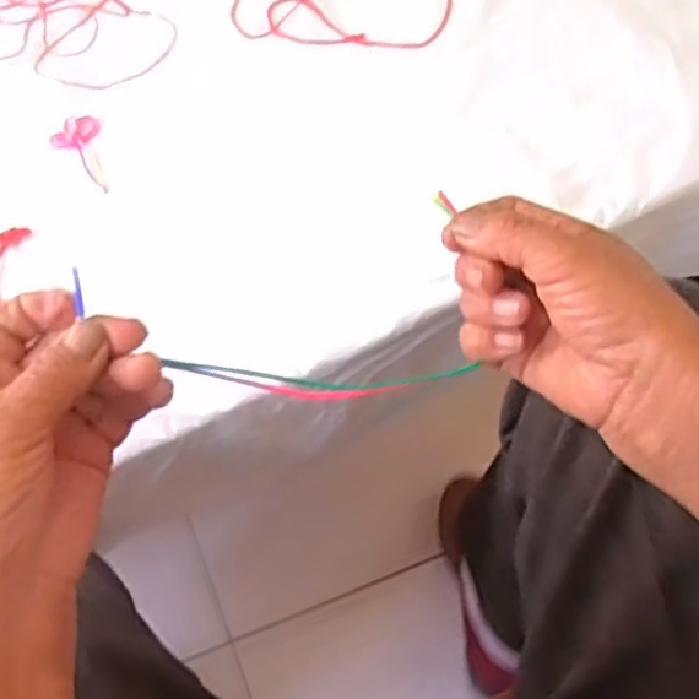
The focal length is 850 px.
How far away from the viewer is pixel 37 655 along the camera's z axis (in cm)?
30.3

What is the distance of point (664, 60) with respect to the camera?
71.2 centimetres

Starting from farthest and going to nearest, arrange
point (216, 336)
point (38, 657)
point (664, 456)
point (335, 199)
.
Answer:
point (335, 199) → point (216, 336) → point (664, 456) → point (38, 657)

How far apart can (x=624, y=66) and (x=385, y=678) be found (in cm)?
64.5

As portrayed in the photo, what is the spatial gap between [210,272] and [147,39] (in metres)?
0.245

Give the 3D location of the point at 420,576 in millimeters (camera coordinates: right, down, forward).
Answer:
(76, 250, 921)

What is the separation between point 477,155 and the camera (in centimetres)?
68.0

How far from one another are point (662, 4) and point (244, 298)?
446 millimetres

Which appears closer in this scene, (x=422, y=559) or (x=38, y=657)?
(x=38, y=657)

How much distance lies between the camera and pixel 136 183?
26.03 inches

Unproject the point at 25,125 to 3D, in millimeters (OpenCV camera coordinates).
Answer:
(-266, -182, 687)

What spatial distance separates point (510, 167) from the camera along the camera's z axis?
67.0cm

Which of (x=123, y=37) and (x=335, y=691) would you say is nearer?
(x=123, y=37)

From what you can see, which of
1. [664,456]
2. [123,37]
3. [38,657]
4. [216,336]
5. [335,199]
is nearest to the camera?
[38,657]

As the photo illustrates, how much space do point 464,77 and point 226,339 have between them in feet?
1.022

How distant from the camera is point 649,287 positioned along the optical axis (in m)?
0.342

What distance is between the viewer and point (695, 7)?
2.441 feet

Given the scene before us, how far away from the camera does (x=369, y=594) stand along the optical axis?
3.000ft

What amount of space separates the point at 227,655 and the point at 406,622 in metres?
0.197

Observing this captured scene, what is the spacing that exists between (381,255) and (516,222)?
274 mm

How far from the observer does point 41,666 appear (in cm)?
30.4

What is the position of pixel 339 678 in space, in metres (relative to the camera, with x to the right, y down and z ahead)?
(-0.012, 0.356, 0.897)
